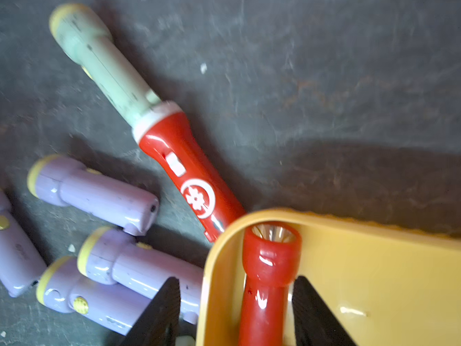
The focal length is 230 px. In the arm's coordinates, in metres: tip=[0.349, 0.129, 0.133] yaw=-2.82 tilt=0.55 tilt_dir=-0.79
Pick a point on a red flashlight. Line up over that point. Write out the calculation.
Red flashlight: at (272, 241)
Going straight down, the gripper lands at: (261, 239)
Error right in the picture ≈ 0.008 m
Error up in the picture ≈ -0.002 m
Picture right, in the arm's axes = (cos(yaw), sin(yaw)) = (cos(-2.82), sin(-2.82)) = (-0.949, -0.316)
Picture up, in the arm's axes = (-sin(yaw), cos(yaw)) = (0.316, -0.949)
Move = error right * picture right + error up * picture up = 0.008 * (-0.949, -0.316) + (-0.002) * (0.316, -0.949) = (-0.008, -0.001) m
Target = tip + move = (0.349, 0.129) + (-0.008, -0.001) = (0.341, 0.128) m
Length of the move = sqrt((-0.008)^2 + (-0.001)^2) = 0.008 m
Lined up before moving (within 0.02 m)? 0.008 < 0.02, so yes
